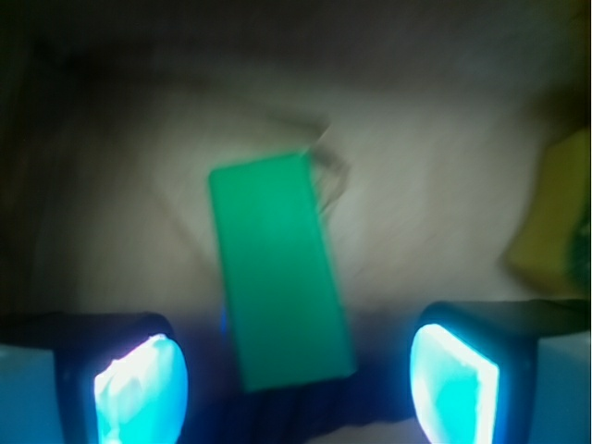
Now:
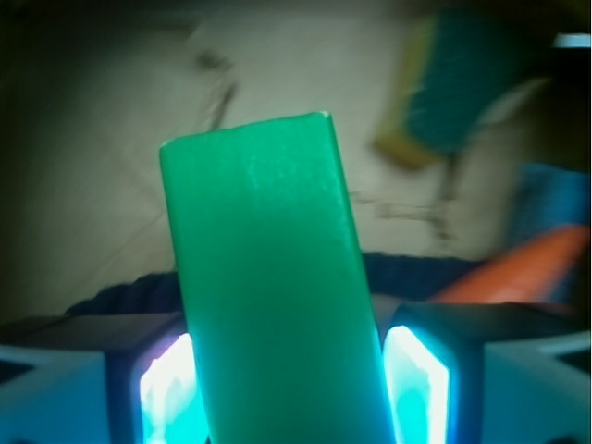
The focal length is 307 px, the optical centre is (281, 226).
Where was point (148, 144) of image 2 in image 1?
hidden
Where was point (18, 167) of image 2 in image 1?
[66, 242]
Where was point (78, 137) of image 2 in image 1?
[145, 213]
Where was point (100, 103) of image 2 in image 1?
[176, 172]
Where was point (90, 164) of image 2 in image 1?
[158, 248]
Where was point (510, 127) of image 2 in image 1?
out of view
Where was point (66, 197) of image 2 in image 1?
[125, 286]
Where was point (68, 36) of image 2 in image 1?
[140, 81]
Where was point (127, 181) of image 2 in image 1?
[203, 275]
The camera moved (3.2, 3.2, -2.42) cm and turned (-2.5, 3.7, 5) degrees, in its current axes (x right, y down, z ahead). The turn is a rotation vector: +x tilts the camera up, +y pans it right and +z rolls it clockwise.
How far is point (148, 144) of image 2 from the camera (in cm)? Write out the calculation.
Same point in image 1: hidden, so can't triangulate
Estimated depth ≈ 12.2 cm
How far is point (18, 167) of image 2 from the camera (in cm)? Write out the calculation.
Same point in image 1: (66, 242)
Lens distortion: too large to triangulate
Estimated depth ≈ 11.8 cm
